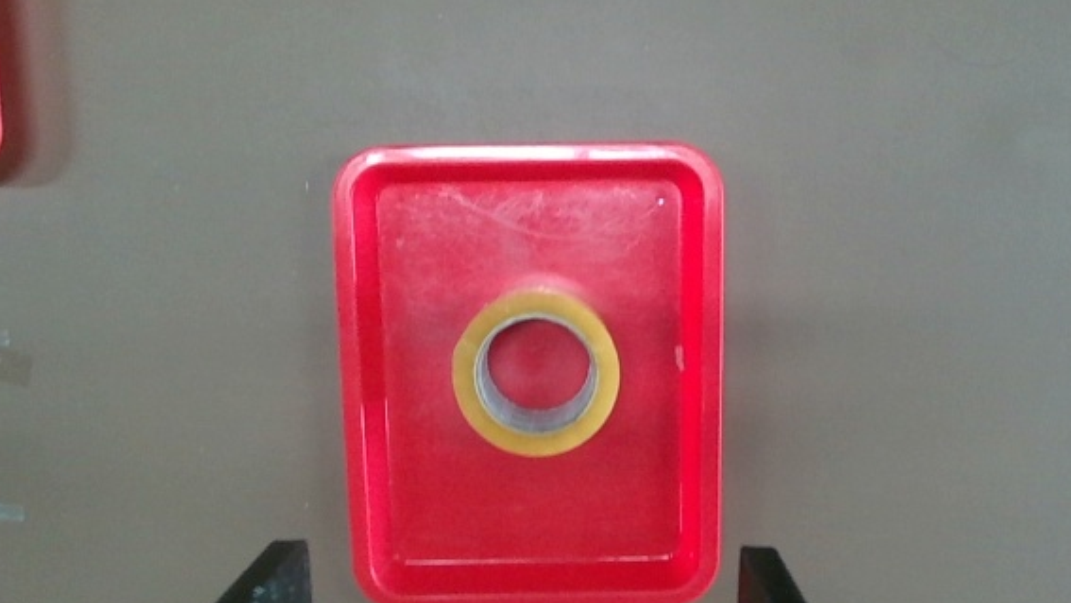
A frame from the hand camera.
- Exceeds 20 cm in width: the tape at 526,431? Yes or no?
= no
